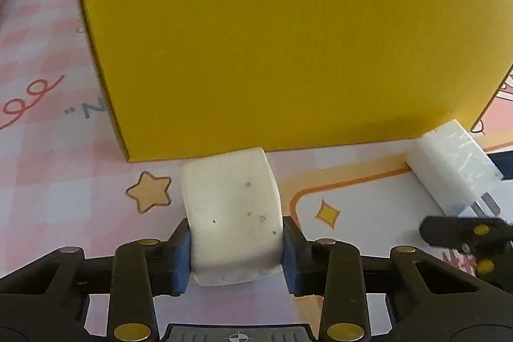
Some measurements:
yellow cardboard box pixel = column 302, row 55
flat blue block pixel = no flat blue block in this image
white speckled block (x, y) = column 232, row 214
